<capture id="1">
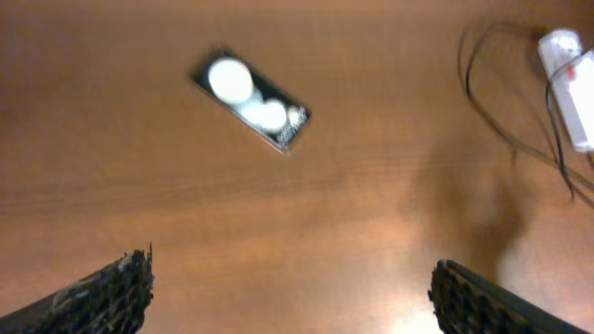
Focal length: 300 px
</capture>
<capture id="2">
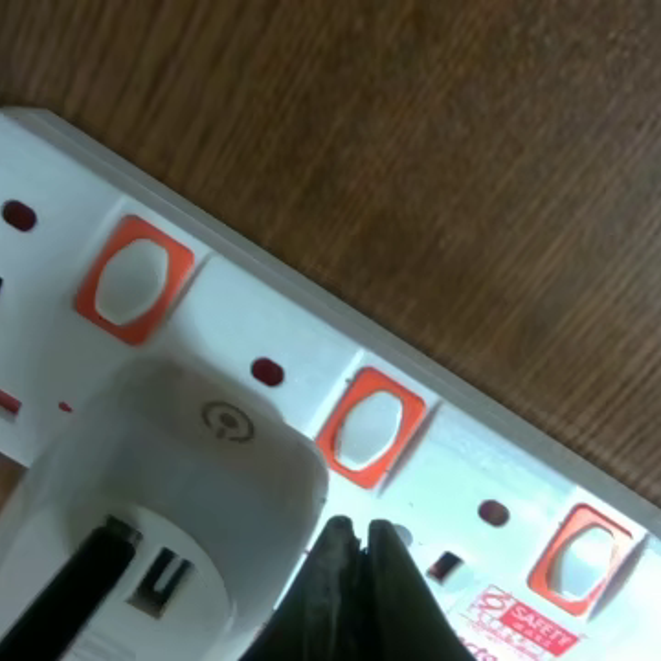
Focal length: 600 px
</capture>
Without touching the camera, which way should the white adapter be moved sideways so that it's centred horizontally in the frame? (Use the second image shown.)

right

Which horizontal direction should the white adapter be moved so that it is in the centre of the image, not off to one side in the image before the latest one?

left

